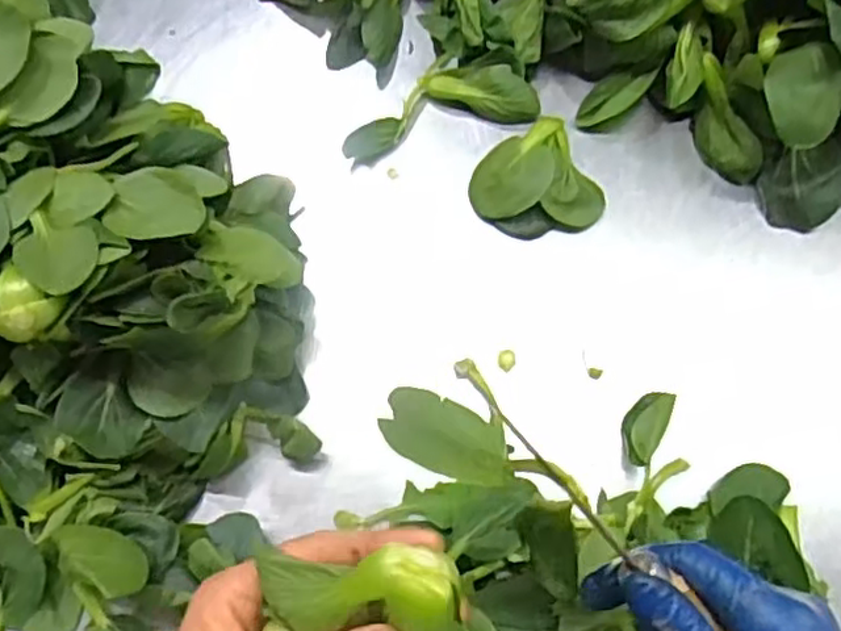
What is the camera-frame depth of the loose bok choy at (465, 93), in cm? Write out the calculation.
Opposite edges: (342, 145), (537, 94)
Real size across the line of sight ≈ 12.3 cm
Size in the image = √((537 − 342)² + (145 − 94)²) = 202 px
Focal length ≈ 800 px
Depth = focal length × real size / size in the image = 800 × 12.3 / 202 = 48.7 cm
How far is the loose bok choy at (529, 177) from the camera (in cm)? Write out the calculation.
Opposite edges: (469, 202), (570, 145)
Real size across the line of sight ≈ 6.8 cm
Size in the image = √((570 − 469)² + (202 − 145)²) = 116 px
Depth = focal length × real size / size in the image = 800 × 6.8 / 116 = 46.9 cm
